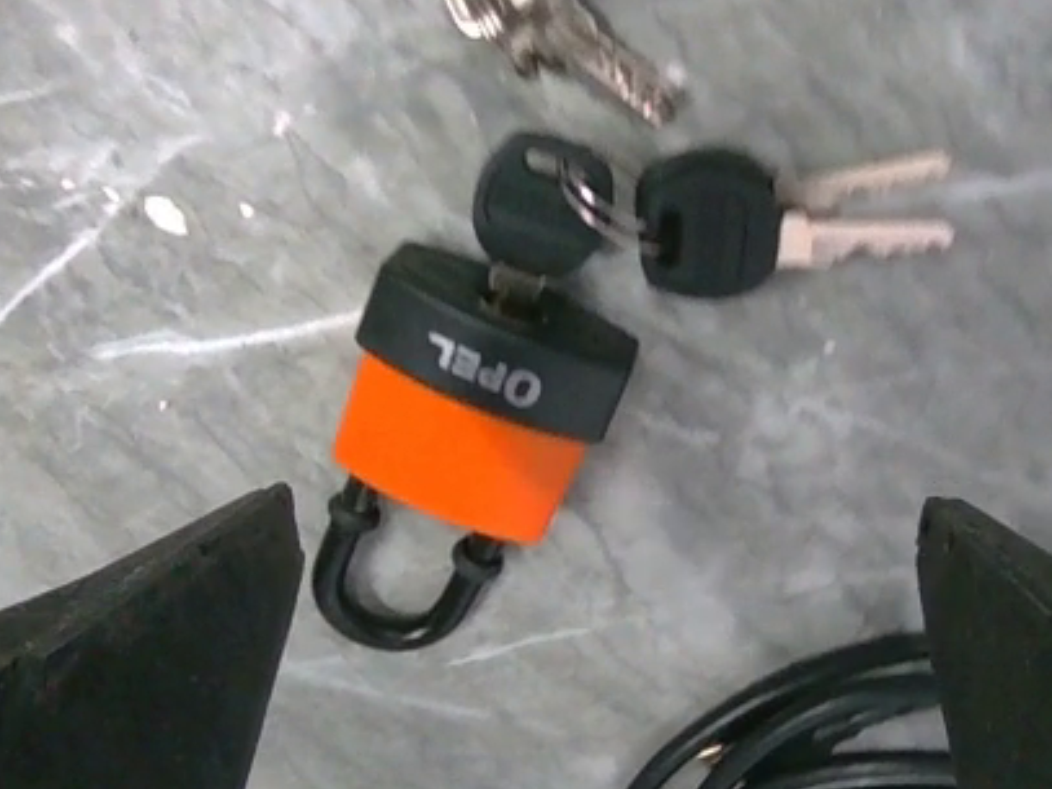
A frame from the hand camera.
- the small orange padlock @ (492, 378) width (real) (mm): 41
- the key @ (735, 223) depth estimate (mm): 186
